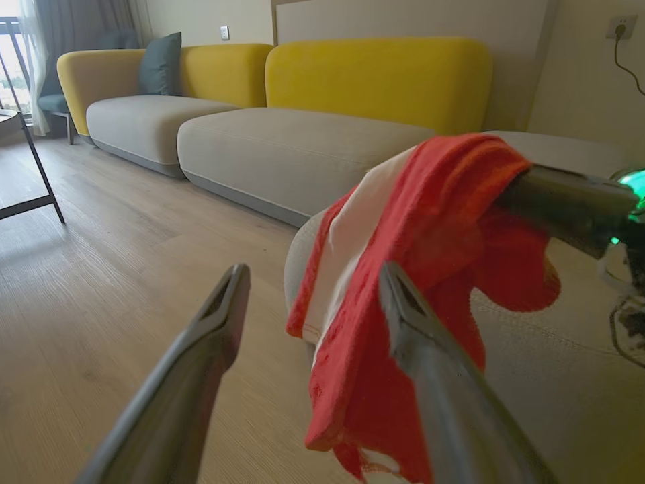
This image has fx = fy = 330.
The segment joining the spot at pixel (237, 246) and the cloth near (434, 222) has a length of 1108mm.
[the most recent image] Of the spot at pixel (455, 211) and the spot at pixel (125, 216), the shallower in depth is the spot at pixel (455, 211).
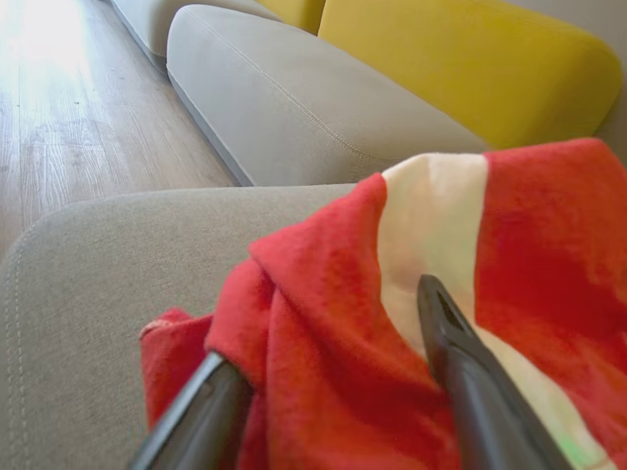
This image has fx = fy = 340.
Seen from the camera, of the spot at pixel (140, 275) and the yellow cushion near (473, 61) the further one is the yellow cushion near (473, 61).
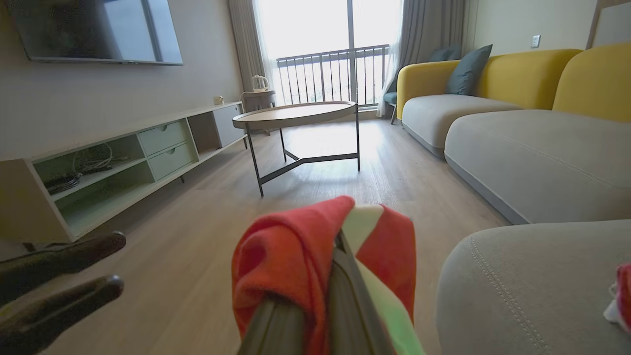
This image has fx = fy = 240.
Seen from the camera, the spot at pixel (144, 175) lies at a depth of 1435mm.
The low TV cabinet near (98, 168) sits 1241mm from the camera.
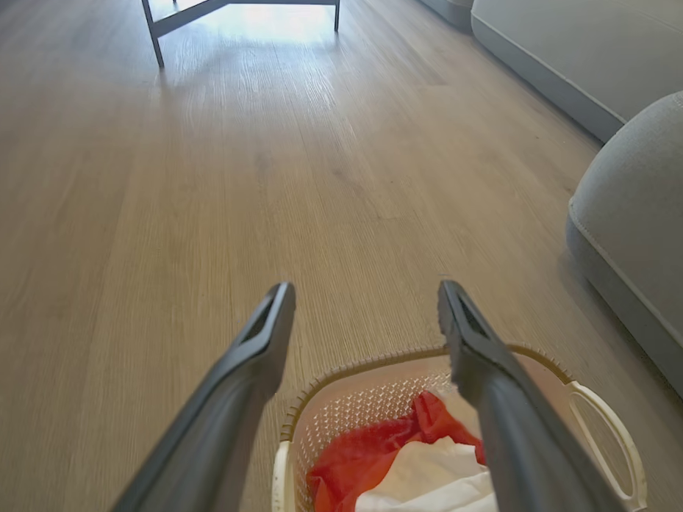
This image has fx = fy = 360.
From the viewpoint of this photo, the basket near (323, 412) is 363mm away.
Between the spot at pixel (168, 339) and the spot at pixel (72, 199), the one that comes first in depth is the spot at pixel (168, 339).
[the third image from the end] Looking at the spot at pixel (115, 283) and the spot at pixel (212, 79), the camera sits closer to the spot at pixel (115, 283).
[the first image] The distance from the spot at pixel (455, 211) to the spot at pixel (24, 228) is 1741mm.
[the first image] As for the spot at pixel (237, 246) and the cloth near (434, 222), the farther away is the spot at pixel (237, 246).
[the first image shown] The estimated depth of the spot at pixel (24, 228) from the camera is 1312mm.
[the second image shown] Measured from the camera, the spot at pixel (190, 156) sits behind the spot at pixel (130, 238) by 777mm.
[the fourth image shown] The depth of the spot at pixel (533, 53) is 1073mm.
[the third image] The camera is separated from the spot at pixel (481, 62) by 1928mm.
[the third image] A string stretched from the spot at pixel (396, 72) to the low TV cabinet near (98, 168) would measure 3153mm.
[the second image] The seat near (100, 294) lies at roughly 209mm from the camera.
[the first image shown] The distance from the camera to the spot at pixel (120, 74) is 2195mm.
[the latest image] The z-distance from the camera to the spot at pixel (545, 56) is 1030mm.
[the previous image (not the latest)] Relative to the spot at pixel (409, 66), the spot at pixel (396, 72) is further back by 740mm.
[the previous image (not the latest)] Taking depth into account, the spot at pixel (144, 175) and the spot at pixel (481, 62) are 2580mm apart.
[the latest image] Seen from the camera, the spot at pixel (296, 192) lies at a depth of 757mm.
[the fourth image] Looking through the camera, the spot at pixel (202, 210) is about 711mm away.
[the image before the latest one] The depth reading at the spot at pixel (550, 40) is 1593mm.
